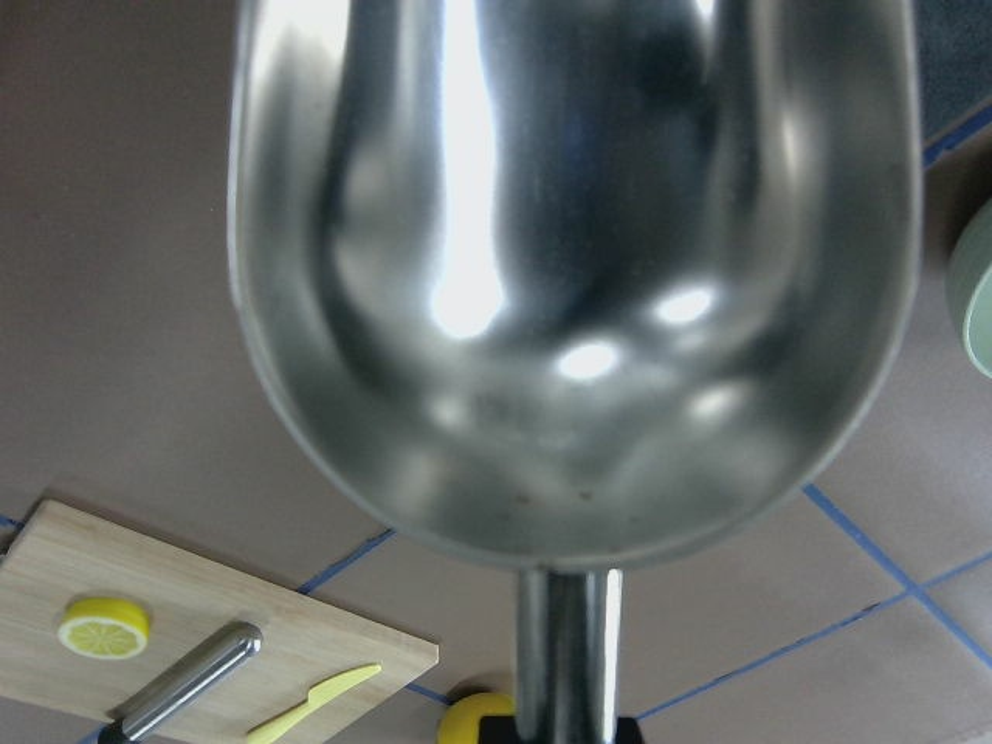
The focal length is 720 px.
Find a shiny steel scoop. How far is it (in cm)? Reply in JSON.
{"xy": [574, 256], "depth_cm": 11.8}
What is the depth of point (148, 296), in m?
0.376
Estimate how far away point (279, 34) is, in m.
0.125
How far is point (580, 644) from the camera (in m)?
0.110
